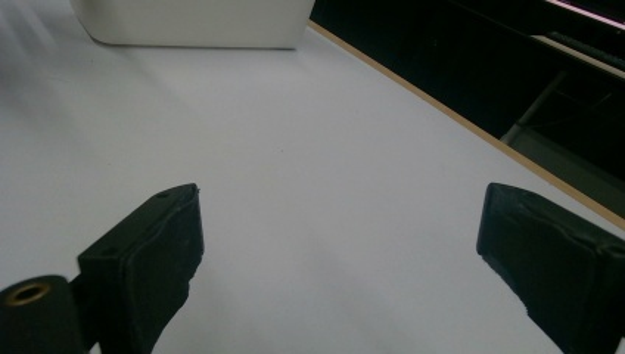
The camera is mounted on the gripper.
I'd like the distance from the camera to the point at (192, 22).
34.5 cm
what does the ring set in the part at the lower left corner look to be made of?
brass-coloured metal
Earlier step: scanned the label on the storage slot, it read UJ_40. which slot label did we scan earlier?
UJ_40
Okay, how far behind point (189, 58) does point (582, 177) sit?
108.2 cm
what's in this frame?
A wrist-camera view of two dark gripper fingers held apart over a mostly bare white surface, with the bottom of a pale object at the top edge.
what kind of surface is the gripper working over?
a plain white tabletop
